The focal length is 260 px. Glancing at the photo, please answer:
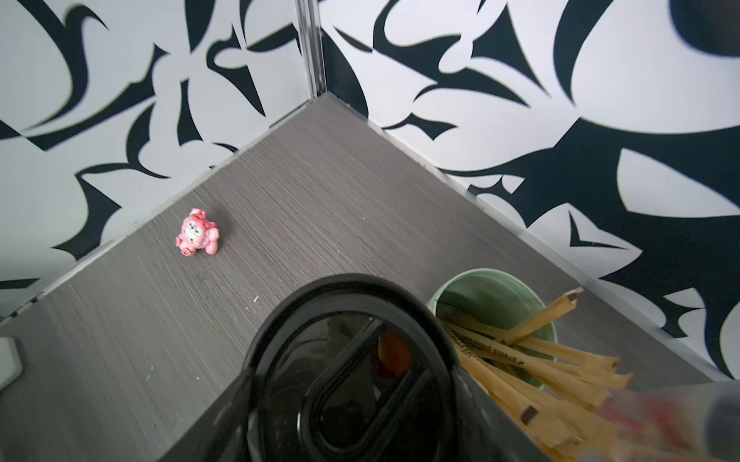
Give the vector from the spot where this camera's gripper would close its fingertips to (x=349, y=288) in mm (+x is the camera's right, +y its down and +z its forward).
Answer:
(-3, -31, 4)

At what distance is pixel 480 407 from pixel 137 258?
530 millimetres

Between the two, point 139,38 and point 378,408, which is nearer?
point 378,408

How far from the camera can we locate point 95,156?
1.335 ft

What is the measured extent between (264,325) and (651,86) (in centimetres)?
39.9

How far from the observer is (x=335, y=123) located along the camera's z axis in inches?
21.56

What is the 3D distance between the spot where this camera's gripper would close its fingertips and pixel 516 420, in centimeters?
12.2

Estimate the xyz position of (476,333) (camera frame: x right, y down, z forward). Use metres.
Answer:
(0.132, 0.103, 0.285)

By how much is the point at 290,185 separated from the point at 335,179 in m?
0.085

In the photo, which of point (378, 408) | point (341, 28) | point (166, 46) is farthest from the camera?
point (341, 28)

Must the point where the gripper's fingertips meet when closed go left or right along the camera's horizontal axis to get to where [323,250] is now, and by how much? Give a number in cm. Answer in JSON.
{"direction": "left", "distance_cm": 5.5}

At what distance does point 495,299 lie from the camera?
28.3 centimetres

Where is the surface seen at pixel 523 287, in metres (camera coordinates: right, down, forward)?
(0.158, 0.047, 0.244)

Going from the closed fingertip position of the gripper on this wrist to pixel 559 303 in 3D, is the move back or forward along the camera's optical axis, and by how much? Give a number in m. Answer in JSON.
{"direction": "forward", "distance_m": 0.117}

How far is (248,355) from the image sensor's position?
0.091 metres

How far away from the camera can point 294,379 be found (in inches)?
3.50

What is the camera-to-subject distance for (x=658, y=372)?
352mm

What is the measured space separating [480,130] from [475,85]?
64 millimetres

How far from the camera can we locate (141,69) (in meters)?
0.384

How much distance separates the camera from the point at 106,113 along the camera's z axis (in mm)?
385

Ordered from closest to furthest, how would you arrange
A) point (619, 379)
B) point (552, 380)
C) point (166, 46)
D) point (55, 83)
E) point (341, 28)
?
point (619, 379)
point (552, 380)
point (55, 83)
point (166, 46)
point (341, 28)

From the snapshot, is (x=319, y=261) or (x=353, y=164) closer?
(x=319, y=261)

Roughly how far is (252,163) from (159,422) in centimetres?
39.6

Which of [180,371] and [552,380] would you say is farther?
[180,371]

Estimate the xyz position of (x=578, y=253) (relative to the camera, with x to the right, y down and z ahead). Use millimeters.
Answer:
(357, 30, 415)

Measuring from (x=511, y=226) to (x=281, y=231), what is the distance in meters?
0.407

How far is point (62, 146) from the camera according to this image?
14.68 inches
